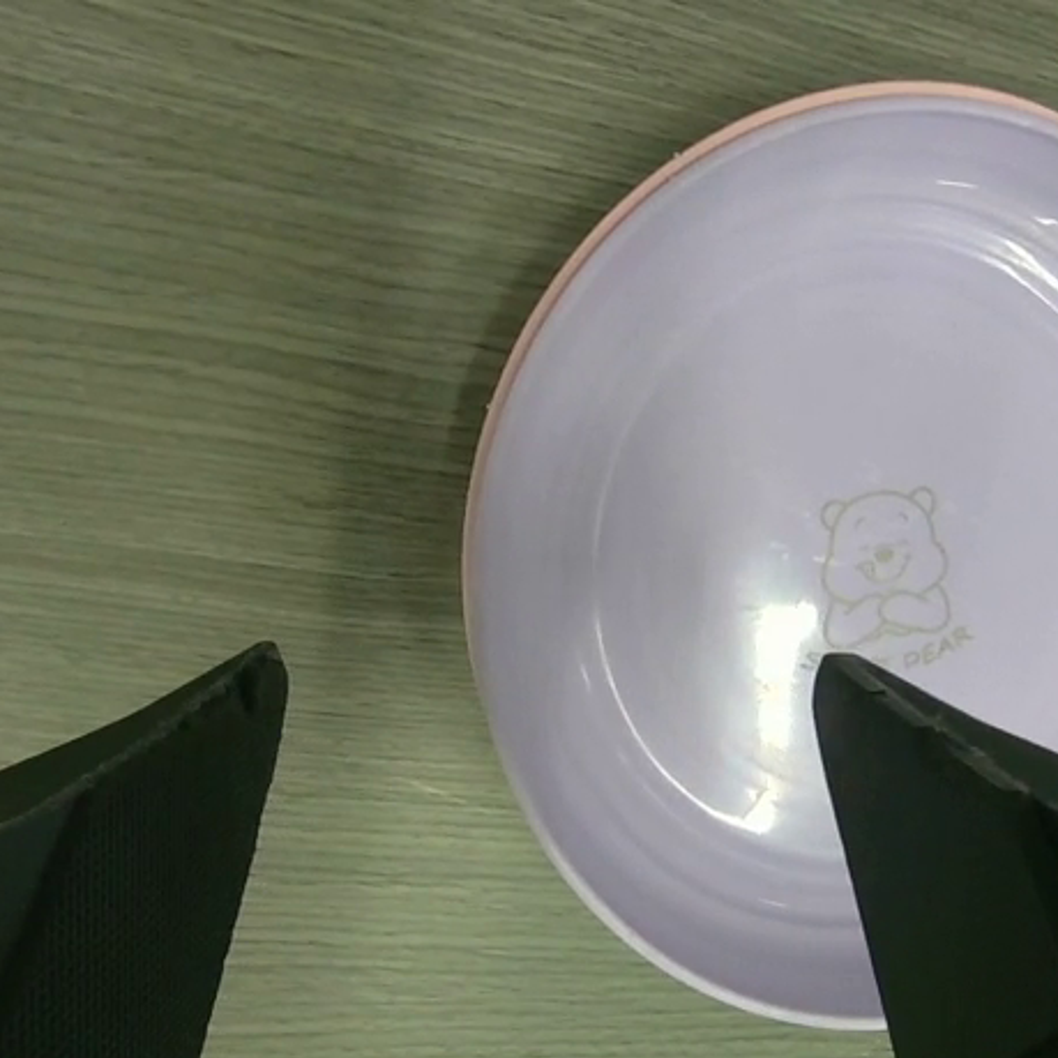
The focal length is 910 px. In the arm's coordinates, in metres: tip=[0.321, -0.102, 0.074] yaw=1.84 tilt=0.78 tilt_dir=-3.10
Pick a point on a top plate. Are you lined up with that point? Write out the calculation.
Top plate: pixel (902, 381)
Spot straight below the gripper: (515, 621)
Gap right in the picture ≈ 0.093 m
Gap up in the picture ≈ 0.051 m
Picture right, in the arm's axes = (cos(yaw), sin(yaw)) = (cos(1.84), sin(1.84)) = (-0.266, 0.964)
Picture up, in the arm's axes = (-sin(yaw), cos(yaw)) = (-0.964, -0.266)
Move = gap right * picture right + gap up * picture up = 0.093 * (-0.266, 0.964) + 0.051 * (-0.964, -0.266) = (-0.074, 0.076) m
Target = tip + move = (0.321, -0.102) + (-0.074, 0.076) = (0.247, -0.026) m
Distance to move = sqrt((-0.074)^2 + 0.076^2) = 0.106 m
Lined up (within 0.02 m)? 0.106 >= 0.02, so no
